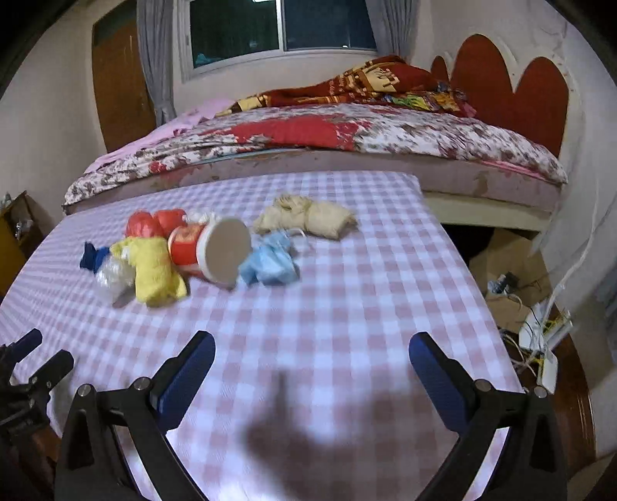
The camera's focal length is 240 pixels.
In this photo, of the red packet at 154,223 and the pink-checked table at 366,308, the one closer to the camera is the pink-checked table.
Seen from the camera, the bed at 347,139 lies at a depth of 468 mm.
Of the pair the light-blue crumple at 269,264 and the beige wad at 308,219, the one farther out is the beige wad.
The light-blue crumple at 269,264 and pixel 274,459 sit about 168 mm from each other.
Of the two, the cardboard box at 505,262 and the yellow cloth at 155,273, the farther is the cardboard box.
